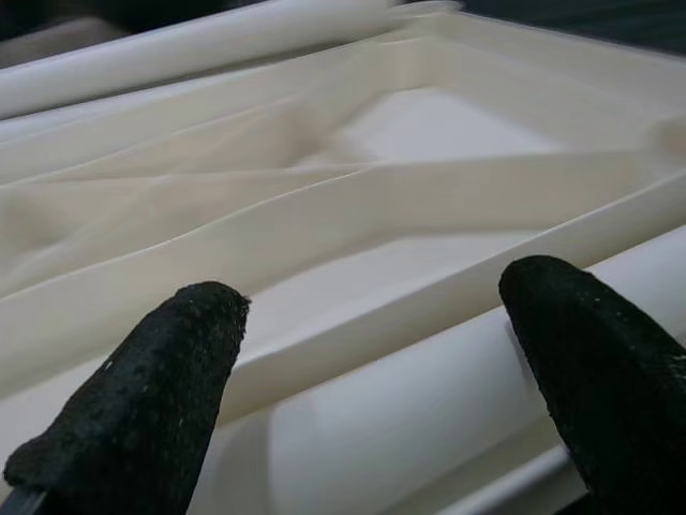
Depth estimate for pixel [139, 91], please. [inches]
11.3in

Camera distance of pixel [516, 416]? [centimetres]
9.7cm

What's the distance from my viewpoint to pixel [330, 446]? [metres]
0.096m

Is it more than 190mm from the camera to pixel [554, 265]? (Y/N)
N

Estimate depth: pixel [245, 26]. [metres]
0.296m

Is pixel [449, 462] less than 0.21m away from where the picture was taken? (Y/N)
Y

